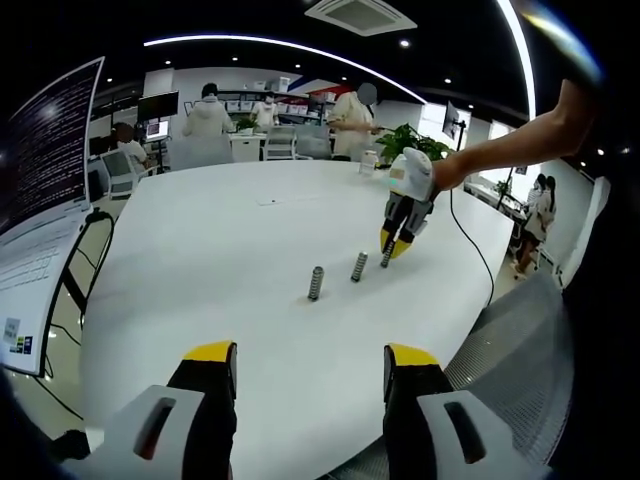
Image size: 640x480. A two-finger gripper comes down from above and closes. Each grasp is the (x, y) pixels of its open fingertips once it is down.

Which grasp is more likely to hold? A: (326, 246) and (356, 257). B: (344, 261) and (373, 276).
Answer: B

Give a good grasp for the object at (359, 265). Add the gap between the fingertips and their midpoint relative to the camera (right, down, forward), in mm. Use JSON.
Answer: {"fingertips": [[342, 262], [375, 273]], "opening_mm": 59, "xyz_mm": [75, 32, 350]}

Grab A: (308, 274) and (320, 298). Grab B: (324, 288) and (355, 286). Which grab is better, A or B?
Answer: A

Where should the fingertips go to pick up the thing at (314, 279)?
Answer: [[299, 286], [332, 284]]

